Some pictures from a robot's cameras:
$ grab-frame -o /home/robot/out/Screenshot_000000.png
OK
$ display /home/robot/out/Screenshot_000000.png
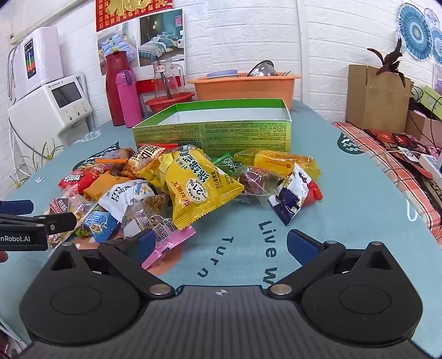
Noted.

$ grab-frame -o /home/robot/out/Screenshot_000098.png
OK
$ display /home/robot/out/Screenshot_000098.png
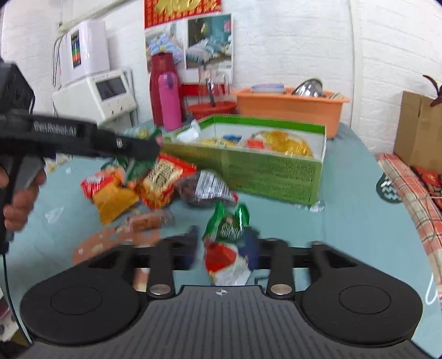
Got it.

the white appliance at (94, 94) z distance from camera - 0.677 m
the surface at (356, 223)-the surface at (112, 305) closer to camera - the surface at (112, 305)
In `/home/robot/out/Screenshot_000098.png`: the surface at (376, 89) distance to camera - 0.535 m
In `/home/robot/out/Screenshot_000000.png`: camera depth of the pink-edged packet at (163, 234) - 0.182 m
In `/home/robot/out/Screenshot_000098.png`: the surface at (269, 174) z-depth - 0.277 m
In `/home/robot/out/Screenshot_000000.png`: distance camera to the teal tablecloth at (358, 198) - 0.229 m
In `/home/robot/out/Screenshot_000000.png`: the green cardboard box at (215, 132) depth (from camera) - 0.315 m
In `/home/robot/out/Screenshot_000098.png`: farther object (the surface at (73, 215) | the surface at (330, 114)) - the surface at (330, 114)
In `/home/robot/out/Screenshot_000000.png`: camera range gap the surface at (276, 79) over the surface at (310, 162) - 0.252 m
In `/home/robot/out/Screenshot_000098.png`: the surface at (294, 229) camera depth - 0.241 m
